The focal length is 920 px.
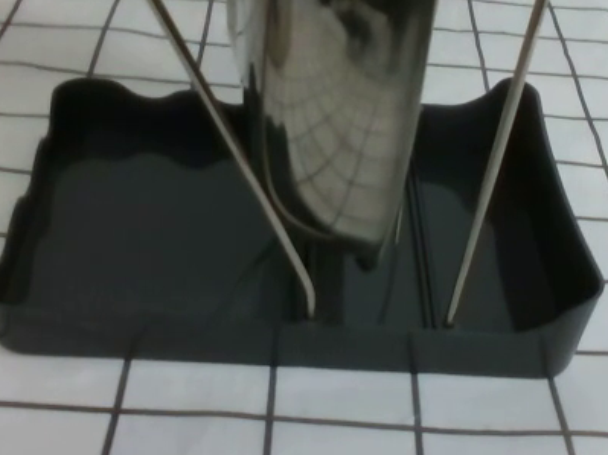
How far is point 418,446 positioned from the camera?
28.3 cm

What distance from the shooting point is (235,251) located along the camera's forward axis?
0.351m

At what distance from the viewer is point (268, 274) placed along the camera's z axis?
34.3 centimetres

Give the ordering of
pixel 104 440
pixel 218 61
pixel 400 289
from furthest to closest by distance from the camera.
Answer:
1. pixel 218 61
2. pixel 400 289
3. pixel 104 440

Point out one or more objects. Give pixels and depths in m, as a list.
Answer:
- rack (99, 277): 0.334 m

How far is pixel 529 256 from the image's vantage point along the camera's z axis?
0.358 metres

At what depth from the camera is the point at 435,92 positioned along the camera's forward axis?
45.6cm

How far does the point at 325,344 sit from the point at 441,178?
126 mm

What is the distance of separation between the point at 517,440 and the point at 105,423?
5.03 inches

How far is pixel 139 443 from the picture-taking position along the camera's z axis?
27.6 centimetres

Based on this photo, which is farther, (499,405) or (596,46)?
(596,46)

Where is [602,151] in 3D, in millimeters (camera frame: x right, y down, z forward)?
(139, -36, 427)

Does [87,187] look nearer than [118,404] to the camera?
No

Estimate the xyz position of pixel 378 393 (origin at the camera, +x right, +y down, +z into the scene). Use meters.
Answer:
(0.024, 0.054, 0.298)

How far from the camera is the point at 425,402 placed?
297 mm

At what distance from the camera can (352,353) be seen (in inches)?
11.80

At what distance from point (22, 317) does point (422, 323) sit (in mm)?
135

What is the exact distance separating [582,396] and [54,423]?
171 millimetres
